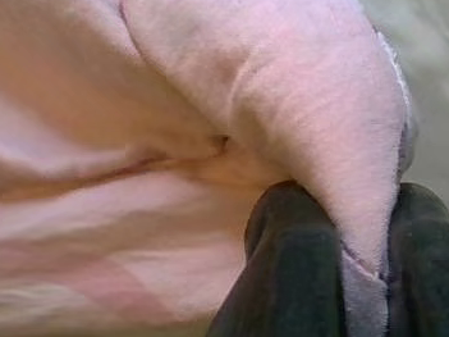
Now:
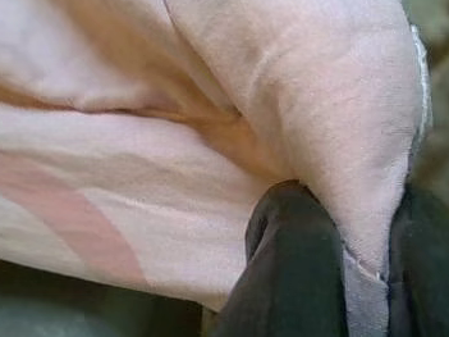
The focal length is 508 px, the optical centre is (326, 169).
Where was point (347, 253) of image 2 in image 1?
moved
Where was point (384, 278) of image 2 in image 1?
moved
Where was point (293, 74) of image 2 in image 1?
moved
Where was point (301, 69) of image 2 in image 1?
moved
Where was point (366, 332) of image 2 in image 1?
moved
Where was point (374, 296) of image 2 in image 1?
moved
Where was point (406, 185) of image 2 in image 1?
on the gripper
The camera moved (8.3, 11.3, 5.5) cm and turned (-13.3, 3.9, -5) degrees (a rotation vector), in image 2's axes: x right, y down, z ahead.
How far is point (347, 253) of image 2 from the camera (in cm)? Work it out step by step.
In image 1: it moved, so can't triangulate
Depth by eye ≈ 7.6 cm
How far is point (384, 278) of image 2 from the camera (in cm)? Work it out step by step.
In image 1: it moved, so can't triangulate
Depth by eye ≈ 7.4 cm
